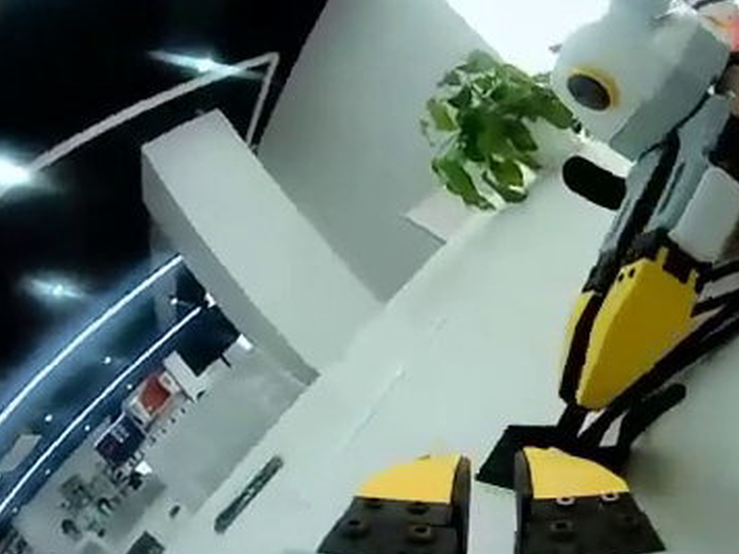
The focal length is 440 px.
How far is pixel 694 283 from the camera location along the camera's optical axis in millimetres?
116

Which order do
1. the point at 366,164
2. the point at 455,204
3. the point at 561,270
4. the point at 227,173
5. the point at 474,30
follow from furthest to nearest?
the point at 366,164
the point at 227,173
the point at 474,30
the point at 455,204
the point at 561,270

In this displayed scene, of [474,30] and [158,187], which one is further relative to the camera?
[158,187]

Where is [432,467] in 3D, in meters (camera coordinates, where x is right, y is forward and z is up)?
(0.013, 0.102, -0.048)

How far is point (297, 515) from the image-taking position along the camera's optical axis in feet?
1.180

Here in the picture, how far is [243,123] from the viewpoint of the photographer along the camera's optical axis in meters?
3.872

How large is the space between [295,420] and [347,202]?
3137mm

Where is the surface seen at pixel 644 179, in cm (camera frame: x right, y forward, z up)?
(12.5, 16.9, 4.5)

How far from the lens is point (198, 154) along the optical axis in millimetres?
2961

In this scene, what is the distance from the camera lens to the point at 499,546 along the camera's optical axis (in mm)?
148

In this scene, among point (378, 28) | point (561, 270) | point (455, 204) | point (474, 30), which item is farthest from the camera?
point (378, 28)

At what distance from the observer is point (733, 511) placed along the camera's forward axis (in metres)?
0.076

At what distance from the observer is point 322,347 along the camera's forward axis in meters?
2.822

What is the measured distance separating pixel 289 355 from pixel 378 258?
4.653 feet

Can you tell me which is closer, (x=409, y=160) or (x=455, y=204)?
(x=455, y=204)

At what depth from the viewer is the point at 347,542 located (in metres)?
0.074

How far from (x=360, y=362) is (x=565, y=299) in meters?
0.515

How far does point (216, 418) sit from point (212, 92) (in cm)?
292.1

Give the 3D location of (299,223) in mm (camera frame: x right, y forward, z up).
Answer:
(-507, 3109, 372)

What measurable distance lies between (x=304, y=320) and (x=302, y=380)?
452mm

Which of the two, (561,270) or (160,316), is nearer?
(561,270)

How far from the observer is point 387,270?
12.982 ft

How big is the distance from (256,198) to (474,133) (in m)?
2.424
